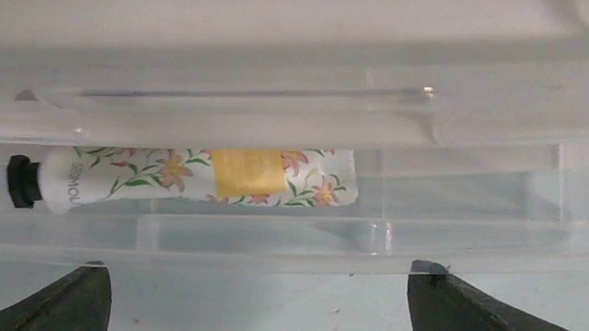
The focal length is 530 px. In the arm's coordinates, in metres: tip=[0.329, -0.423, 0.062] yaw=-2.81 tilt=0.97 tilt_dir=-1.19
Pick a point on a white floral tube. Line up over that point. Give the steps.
White floral tube: at (85, 174)
Going straight down, the gripper lands at: (269, 269)
Gap right in the picture ≈ -0.059 m
Gap up in the picture ≈ 0.032 m
Picture right, in the arm's axes = (cos(yaw), sin(yaw)) = (cos(-2.81), sin(-2.81)) = (-0.946, -0.326)
Picture up, in the arm's axes = (-sin(yaw), cos(yaw)) = (0.326, -0.946)
Move = gap right * picture right + gap up * picture up = -0.059 * (-0.946, -0.326) + 0.032 * (0.326, -0.946) = (0.066, -0.011) m
Target = tip + move = (0.329, -0.423) + (0.066, -0.011) = (0.395, -0.434) m
Distance to move = sqrt(0.066^2 + (-0.011)^2) = 0.067 m
Lined up already (within 0.02 m)? 0.067 >= 0.02, so no
